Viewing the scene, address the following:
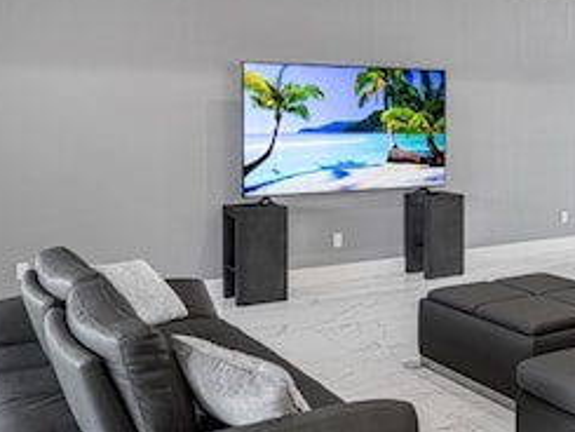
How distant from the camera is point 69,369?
7.76ft

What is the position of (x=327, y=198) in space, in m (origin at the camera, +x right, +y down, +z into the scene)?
(0.34, -0.15, 6.50)

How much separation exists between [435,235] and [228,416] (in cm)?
449

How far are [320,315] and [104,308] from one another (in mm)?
3249

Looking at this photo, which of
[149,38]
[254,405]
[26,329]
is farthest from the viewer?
[149,38]

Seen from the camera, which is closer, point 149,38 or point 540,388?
point 540,388

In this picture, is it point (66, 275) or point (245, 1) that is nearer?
point (66, 275)

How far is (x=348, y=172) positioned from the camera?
637cm

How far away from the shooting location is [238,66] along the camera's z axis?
6112 millimetres

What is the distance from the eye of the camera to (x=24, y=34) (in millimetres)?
5551

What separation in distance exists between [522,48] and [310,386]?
5.22 metres

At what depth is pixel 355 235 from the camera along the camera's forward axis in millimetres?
6640

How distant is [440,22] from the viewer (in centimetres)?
679

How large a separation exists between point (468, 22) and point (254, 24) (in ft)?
6.65

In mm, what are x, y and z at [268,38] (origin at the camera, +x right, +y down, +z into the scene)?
(-127, -1353, 6170)

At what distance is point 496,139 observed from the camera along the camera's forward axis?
23.6ft

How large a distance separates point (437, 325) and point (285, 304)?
6.41ft

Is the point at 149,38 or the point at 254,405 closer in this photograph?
the point at 254,405

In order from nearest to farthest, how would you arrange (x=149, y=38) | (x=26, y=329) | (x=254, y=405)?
(x=254, y=405) < (x=26, y=329) < (x=149, y=38)

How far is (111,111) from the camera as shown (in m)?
5.81

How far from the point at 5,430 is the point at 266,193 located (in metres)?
3.57

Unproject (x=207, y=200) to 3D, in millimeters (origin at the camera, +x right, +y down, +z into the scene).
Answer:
(-549, -125, 6130)

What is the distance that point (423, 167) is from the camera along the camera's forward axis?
6705mm
